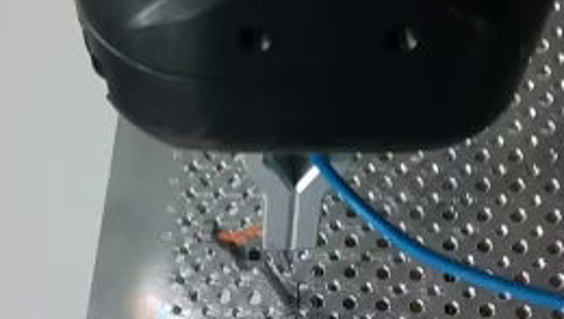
> From this vantage point, how far off is pixel 218,259?
A: 224 mm
B: 428 mm
B
> How far away from the viewer does pixel 445,176 sit?
A: 432 mm
B: 216 mm
A
> Calculate the distance from pixel 391,263 to pixel 211,237.
A: 216 mm
B: 117 mm
C: 64 mm
B
